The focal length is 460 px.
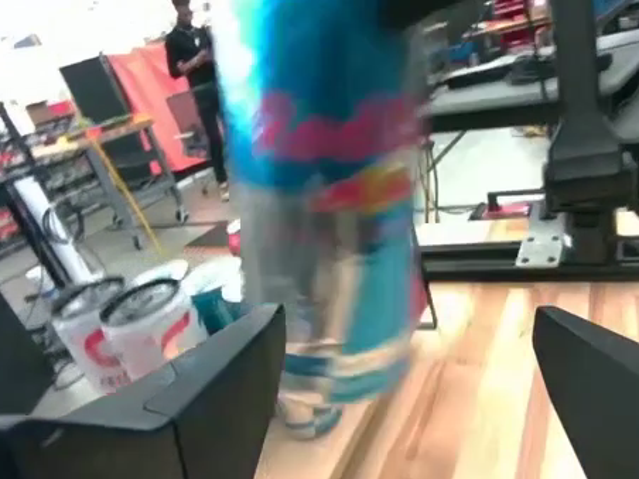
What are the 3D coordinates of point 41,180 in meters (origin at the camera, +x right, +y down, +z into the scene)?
(-1.803, -0.388, 3.189)

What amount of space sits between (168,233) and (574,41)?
4101mm

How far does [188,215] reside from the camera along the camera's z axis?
14.936 feet

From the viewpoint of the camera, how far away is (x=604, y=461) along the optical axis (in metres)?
0.074

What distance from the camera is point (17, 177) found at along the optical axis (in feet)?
9.678

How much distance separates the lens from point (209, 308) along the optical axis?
34.3cm

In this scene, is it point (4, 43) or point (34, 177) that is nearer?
point (34, 177)

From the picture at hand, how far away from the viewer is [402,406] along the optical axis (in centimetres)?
42.1

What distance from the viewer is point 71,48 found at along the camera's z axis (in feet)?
16.703

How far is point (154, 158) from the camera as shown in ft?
15.085

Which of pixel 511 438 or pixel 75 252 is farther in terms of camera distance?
pixel 75 252

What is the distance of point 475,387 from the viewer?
1.345 feet

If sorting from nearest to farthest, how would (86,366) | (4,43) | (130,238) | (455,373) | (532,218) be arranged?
1. (86,366)
2. (455,373)
3. (532,218)
4. (130,238)
5. (4,43)

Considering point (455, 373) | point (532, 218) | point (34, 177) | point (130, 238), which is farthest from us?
point (130, 238)

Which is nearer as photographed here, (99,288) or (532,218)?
(99,288)

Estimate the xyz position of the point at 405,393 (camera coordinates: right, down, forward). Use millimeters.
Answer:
(83, 149, 434)

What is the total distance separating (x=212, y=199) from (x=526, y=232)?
14.687 feet

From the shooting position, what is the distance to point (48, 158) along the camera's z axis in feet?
11.974

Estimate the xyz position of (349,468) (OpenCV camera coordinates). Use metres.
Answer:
(0.025, 0.187, 0.370)

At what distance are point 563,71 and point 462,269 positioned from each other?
258 millimetres

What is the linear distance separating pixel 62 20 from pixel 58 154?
2185 millimetres

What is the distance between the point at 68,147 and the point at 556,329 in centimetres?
423.1

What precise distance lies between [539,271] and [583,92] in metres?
0.206
